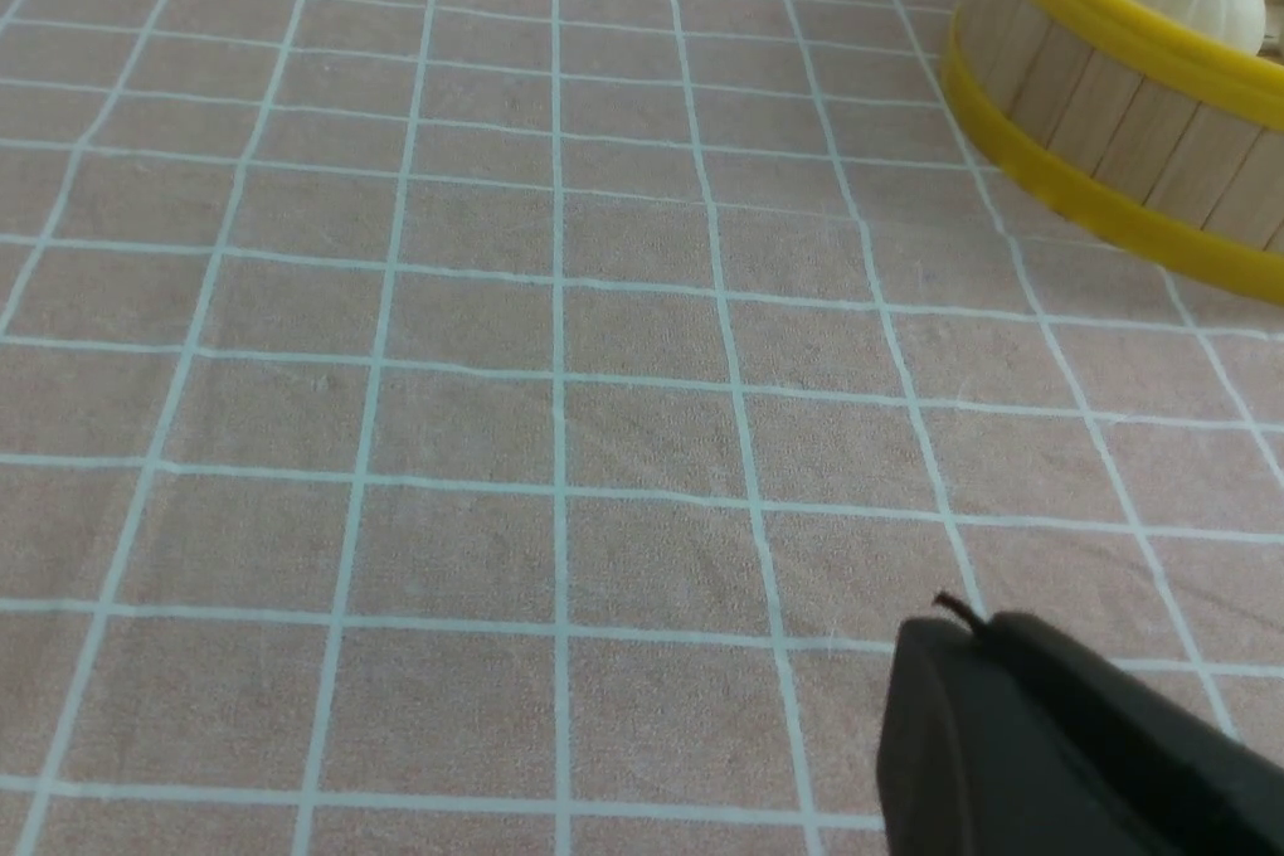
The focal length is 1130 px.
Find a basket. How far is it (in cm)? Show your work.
Position in the image: (1156, 130)
Edge pixels: (1101, 237), (1200, 36)
Span in pixels = √((1200 - 1101)² + (237 - 36)²) = 224 px
Actual span ≈ 6.5 cm
Depth = focal length · actual span / span in pixels = 1130 · 6.5 / 224 = 32.8 cm
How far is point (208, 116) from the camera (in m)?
0.367
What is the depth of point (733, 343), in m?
0.315
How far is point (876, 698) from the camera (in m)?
0.239
